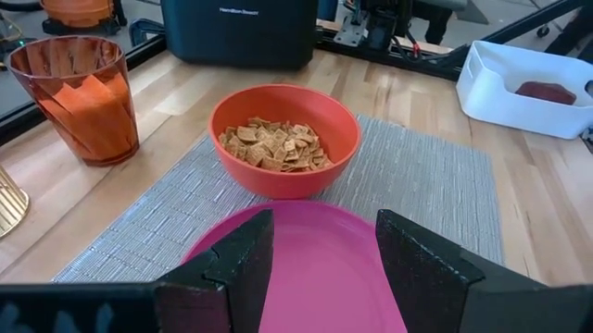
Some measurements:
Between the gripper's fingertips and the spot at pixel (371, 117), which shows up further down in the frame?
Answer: In the frame, the gripper's fingertips appear further down.
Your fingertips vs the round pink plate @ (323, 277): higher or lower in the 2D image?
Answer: In the 2D image, the fingertips appear higher than the round pink plate @ (323, 277).
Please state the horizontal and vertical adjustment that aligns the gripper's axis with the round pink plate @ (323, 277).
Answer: The alignment correction needed for the round pink plate @ (323, 277) in gripper coordinates is 1.1 cm to the right and 12.1 cm down.
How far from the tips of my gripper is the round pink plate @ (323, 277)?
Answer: Straight-line range from the fingertips to the round pink plate @ (323, 277): 16.8 cm.
